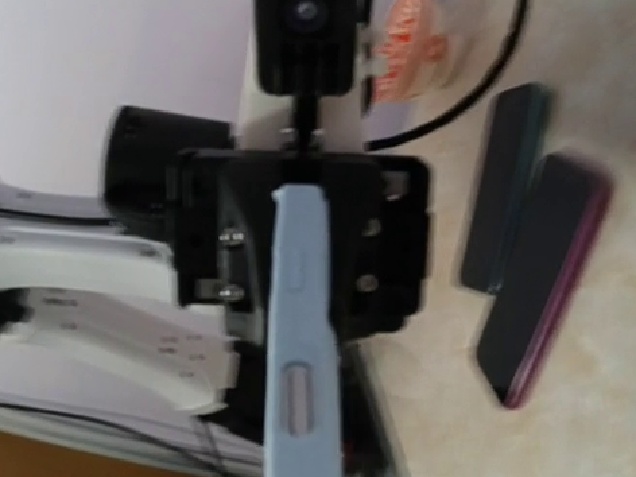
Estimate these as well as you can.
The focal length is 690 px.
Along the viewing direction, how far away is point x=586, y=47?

0.405 meters.

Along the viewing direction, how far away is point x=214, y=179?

0.249 meters.

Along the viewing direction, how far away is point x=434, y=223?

0.594 meters.

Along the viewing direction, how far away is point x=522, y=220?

0.419 meters.

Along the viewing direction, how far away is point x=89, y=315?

0.517 meters.

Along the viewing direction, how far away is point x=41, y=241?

0.404 meters.

